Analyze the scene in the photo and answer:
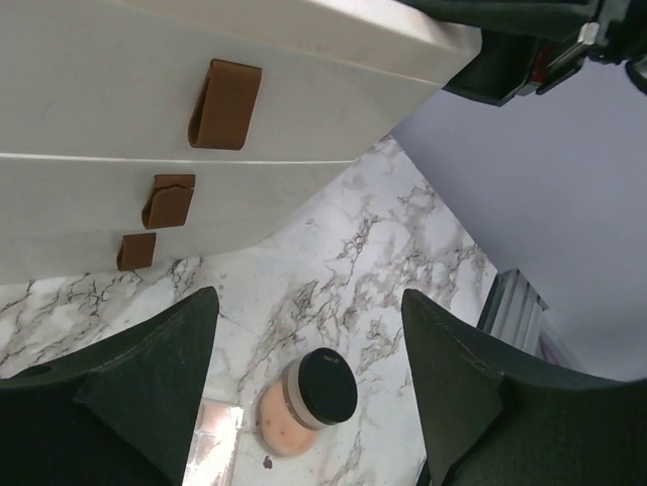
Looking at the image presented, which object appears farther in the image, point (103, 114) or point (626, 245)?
point (626, 245)

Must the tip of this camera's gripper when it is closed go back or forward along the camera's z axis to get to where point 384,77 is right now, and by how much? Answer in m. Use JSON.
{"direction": "forward", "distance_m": 0.035}

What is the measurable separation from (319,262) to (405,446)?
7.99 inches

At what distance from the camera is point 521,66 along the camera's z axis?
0.231 m

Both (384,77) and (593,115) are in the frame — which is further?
(593,115)

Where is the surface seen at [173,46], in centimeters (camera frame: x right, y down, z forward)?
(-4.8, -6.2, 12.2)

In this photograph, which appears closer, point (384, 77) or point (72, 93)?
point (72, 93)

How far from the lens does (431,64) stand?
0.609 feet

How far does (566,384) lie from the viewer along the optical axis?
0.062 meters

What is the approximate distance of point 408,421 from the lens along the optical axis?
16.02 inches

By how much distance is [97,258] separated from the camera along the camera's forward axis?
266mm

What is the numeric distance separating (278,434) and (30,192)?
236 mm

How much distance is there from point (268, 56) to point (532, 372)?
0.129 m

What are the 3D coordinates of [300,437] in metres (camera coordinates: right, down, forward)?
(-0.021, 0.149, 0.311)

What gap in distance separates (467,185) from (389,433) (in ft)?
1.320

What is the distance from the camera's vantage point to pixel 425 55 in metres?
0.177

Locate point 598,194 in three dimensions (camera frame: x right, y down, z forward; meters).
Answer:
(0.370, -0.072, 0.533)

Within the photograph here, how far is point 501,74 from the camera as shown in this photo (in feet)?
0.816

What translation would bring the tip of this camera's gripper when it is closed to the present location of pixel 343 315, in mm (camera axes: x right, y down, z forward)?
(24, 51, 262)

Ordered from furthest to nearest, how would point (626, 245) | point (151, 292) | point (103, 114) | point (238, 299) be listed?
point (626, 245), point (238, 299), point (151, 292), point (103, 114)

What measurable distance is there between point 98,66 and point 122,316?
214 millimetres

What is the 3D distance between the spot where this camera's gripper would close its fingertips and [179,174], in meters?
0.099

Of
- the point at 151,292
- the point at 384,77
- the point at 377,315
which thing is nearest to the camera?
the point at 384,77

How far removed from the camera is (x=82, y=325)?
0.887ft

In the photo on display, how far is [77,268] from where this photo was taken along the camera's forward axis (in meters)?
0.269

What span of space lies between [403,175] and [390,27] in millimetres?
436

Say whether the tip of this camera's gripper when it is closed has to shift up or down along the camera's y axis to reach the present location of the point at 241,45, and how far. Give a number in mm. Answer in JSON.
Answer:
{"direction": "up", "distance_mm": 87}
